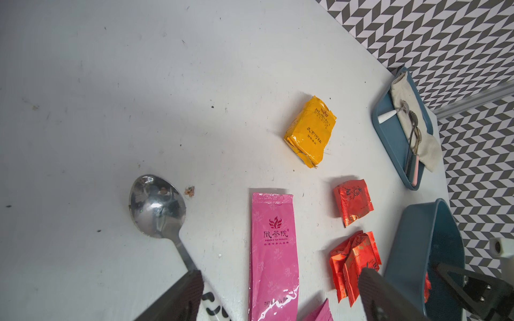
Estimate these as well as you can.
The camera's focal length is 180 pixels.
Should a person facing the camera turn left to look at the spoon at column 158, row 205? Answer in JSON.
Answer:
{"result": "no"}
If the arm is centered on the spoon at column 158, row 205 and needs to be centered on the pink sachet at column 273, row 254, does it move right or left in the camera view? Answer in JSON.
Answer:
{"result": "right"}
